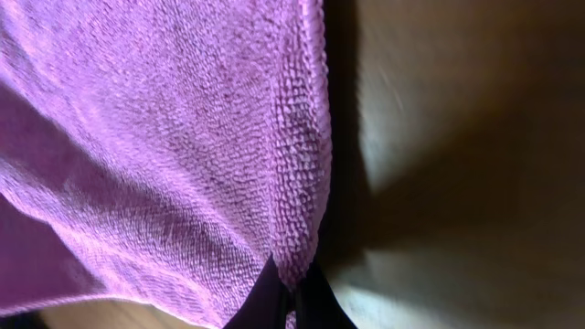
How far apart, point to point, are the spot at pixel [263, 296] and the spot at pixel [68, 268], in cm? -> About 15.8cm
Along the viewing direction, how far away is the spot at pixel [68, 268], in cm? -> About 16.3cm
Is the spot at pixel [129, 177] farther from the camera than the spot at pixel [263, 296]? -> Yes
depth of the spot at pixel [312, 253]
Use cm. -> About 7.8cm
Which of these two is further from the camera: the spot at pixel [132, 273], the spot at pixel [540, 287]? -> The spot at pixel [132, 273]
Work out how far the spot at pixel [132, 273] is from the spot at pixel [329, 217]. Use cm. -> About 10.5cm
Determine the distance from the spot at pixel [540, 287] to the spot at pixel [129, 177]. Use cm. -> About 13.3cm
